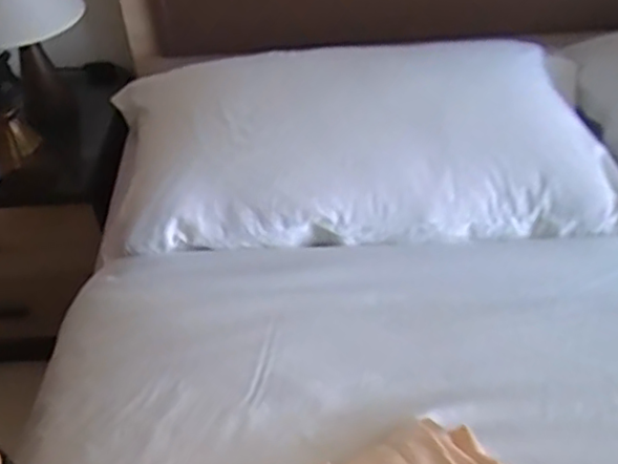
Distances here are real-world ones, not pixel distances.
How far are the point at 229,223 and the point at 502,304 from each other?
0.364 meters

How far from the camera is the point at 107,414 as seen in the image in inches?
30.44

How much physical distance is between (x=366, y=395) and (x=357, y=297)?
0.453 ft

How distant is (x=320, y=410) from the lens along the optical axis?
754mm

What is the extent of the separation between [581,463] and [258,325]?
1.238 feet

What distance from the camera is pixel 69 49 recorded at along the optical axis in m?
1.472

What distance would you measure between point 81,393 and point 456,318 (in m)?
0.460

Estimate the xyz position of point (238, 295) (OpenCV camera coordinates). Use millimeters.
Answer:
(-89, 80, 877)

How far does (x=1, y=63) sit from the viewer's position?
113.2cm

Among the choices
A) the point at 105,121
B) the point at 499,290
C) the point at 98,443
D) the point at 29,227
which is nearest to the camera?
the point at 98,443

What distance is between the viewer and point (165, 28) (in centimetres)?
130.3

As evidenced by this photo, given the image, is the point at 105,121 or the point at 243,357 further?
the point at 105,121

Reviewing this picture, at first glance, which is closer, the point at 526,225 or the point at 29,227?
the point at 526,225

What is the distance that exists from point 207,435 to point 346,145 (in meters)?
0.425

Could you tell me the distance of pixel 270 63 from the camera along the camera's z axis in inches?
44.95

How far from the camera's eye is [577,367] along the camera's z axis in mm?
775

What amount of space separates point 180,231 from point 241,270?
99 millimetres

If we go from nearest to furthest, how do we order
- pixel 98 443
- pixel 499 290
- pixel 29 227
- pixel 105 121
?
pixel 98 443, pixel 499 290, pixel 29 227, pixel 105 121

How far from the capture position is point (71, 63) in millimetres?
1498

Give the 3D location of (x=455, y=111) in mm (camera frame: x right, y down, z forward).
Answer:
(209, -171, 994)

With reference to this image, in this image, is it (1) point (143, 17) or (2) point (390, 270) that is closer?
(2) point (390, 270)

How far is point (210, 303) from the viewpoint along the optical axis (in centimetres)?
87.6

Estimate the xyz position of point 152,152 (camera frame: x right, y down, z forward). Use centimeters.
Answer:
(-22.6, -11.5, 99.8)
